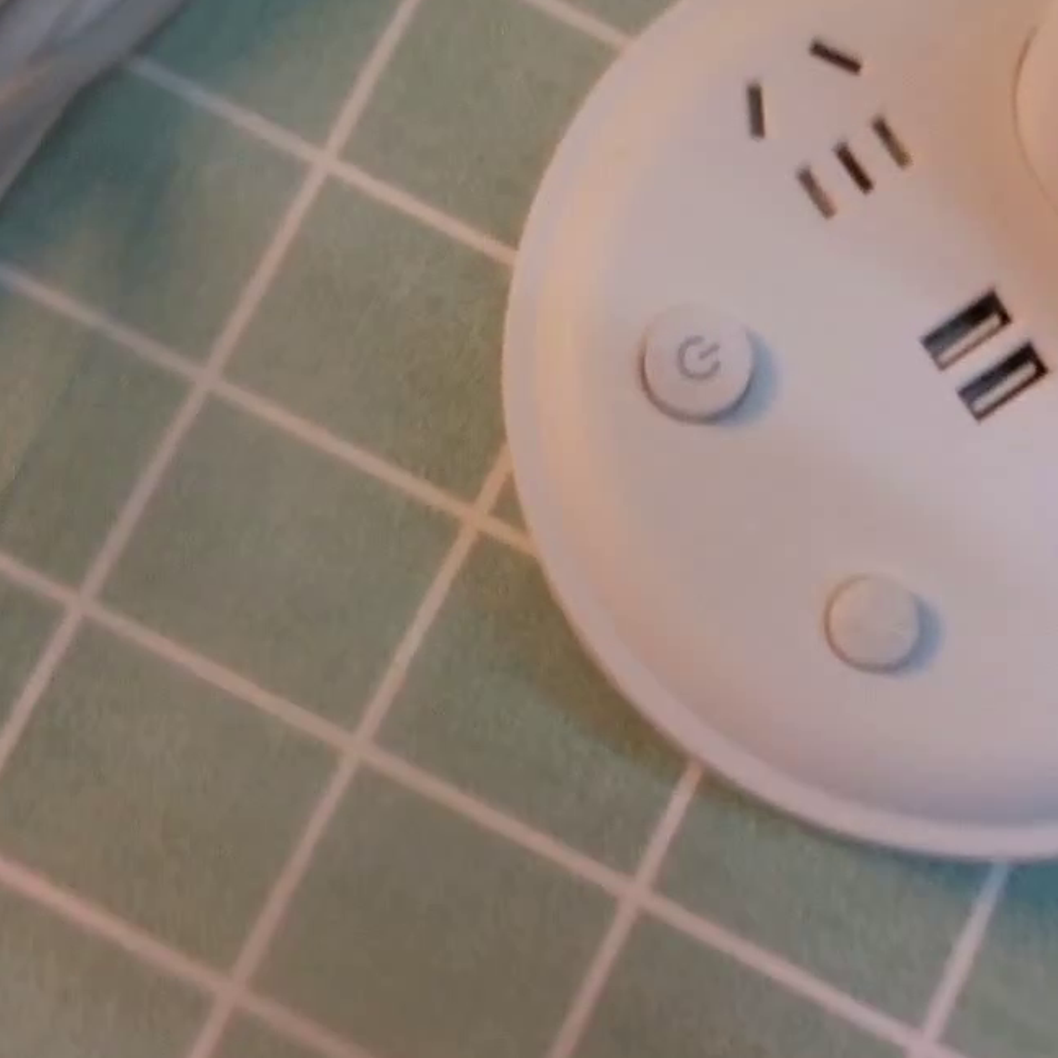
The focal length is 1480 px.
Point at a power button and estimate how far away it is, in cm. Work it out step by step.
Pixel: (700, 347)
Opposite edges: (679, 418), (715, 311)
Size in pixels = √((715 − 679)² + (418 − 311)²) = 113 px
True size ≈ 1.5 cm
Depth = focal length × true size / size in pixels = 1480 × 1.5 / 113 = 19.6 cm
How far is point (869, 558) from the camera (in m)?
0.199
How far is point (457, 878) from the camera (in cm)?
22.3
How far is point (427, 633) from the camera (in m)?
0.228
